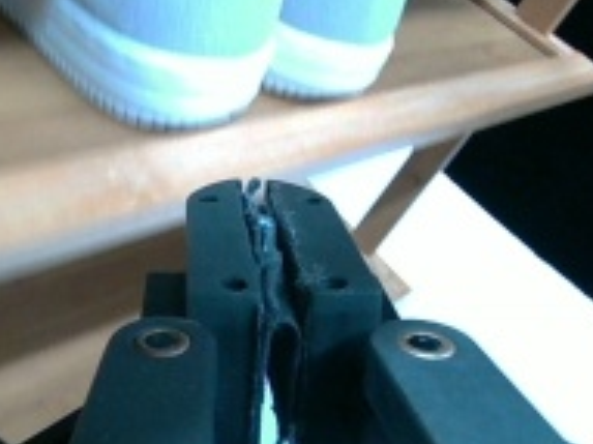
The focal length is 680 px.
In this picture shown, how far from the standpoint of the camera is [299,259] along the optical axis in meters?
0.089

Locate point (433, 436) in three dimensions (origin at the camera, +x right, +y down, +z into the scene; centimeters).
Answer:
(1.2, 1.9, 6.2)

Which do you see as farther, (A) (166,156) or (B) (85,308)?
(B) (85,308)

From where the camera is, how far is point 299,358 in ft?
0.271

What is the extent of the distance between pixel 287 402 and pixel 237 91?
0.380 ft

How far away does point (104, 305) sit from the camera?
35.7 centimetres

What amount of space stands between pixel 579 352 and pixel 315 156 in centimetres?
38.3

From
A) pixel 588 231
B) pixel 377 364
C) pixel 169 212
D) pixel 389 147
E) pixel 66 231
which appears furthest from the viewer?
pixel 588 231

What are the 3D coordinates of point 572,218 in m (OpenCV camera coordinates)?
(0.383, -0.005, 1.015)

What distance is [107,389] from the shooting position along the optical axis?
0.064m

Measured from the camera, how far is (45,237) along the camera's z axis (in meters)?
0.139

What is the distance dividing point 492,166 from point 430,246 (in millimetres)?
599

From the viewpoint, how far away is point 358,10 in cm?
20.6

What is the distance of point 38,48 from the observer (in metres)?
0.185

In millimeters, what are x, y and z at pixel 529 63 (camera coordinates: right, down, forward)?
(103, -72, 321)

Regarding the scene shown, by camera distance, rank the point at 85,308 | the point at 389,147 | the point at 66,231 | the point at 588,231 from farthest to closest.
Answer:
the point at 588,231, the point at 85,308, the point at 389,147, the point at 66,231

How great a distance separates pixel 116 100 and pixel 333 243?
0.339 feet

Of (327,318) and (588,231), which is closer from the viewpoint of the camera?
(327,318)

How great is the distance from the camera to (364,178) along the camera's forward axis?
0.556m

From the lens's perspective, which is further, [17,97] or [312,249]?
[17,97]

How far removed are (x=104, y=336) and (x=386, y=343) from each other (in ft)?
0.968

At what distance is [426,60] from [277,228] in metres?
0.206

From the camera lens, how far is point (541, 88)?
0.996 feet
